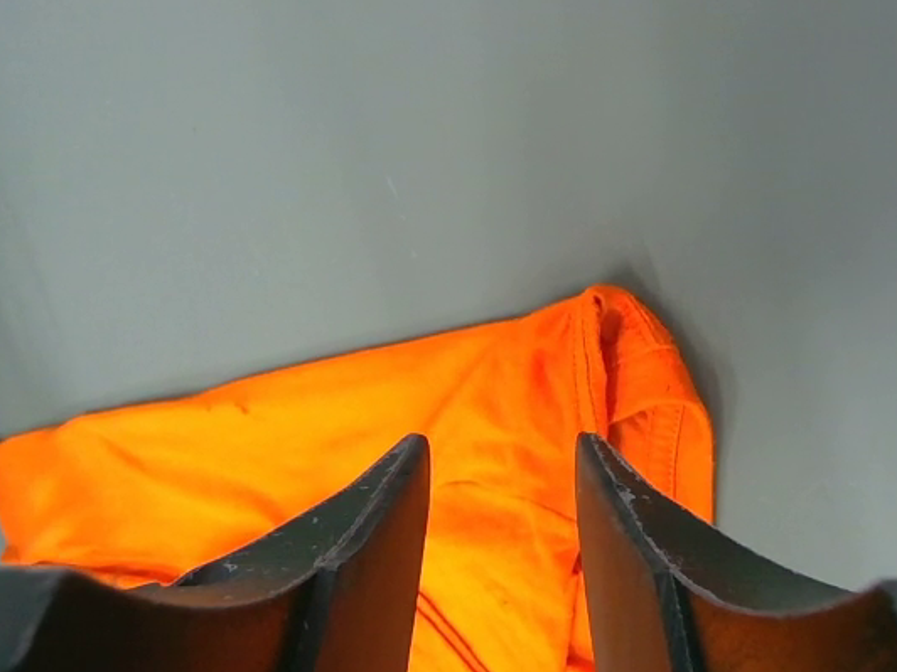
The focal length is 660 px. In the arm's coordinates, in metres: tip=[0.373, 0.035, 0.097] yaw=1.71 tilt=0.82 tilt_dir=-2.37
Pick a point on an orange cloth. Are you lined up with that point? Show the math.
Orange cloth: at (134, 494)
Spot straight below the gripper: (636, 368)
Gap right in the picture ≈ -0.342 m
Gap up in the picture ≈ -0.137 m
Picture right, in the arm's axes = (cos(yaw), sin(yaw)) = (cos(1.71), sin(1.71)) = (-0.139, 0.990)
Picture up, in the arm's axes = (-sin(yaw), cos(yaw)) = (-0.990, -0.139)
Move = gap right × picture right + gap up × picture up = -0.342 × (-0.139, 0.990) + (-0.137) × (-0.990, -0.139) = (0.183, -0.320) m
Goal = tip + move = (0.373, 0.035) + (0.183, -0.320) = (0.556, -0.285) m
Length of the move = √(0.183² + (-0.320)²) = 0.369 m
Lined up (within 0.02 m)? 0.369 ≥ 0.02, so no
